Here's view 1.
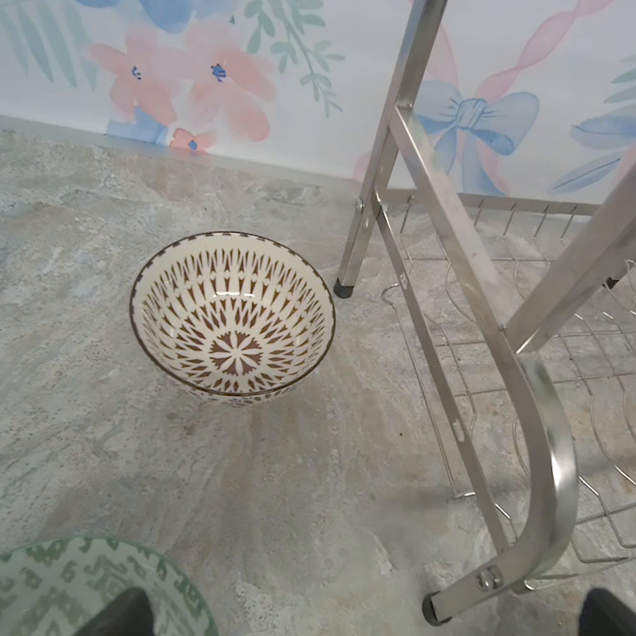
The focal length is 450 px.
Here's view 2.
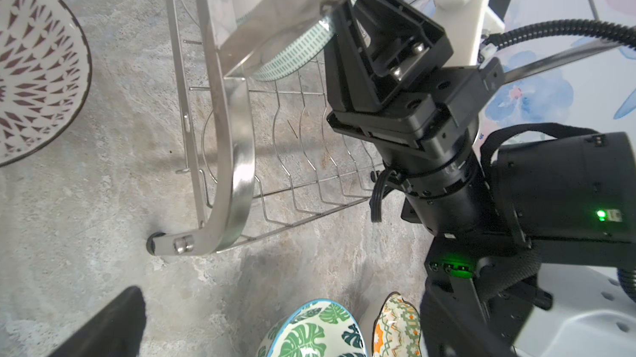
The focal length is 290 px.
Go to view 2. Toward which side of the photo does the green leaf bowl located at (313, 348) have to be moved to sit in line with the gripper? left
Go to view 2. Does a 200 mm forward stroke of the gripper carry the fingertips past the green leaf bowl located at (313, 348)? yep
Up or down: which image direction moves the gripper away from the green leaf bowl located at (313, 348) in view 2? up
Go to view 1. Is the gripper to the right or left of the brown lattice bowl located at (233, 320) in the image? right
